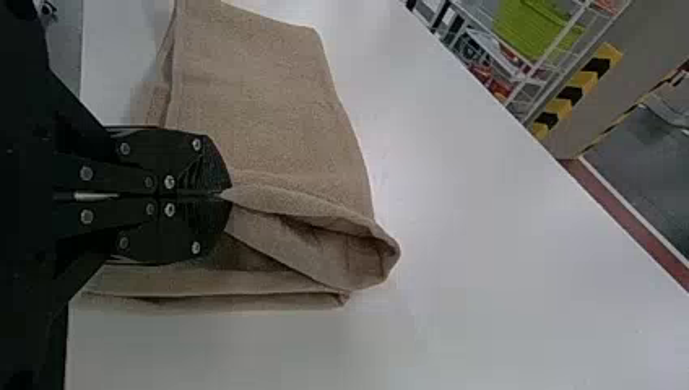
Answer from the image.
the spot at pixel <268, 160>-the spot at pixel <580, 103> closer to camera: The spot at pixel <268, 160>.
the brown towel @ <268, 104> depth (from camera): 34.0 centimeters.
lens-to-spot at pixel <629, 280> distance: 39.9 centimeters.
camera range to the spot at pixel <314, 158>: 31.3 centimeters.
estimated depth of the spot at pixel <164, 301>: 20.3 centimeters.
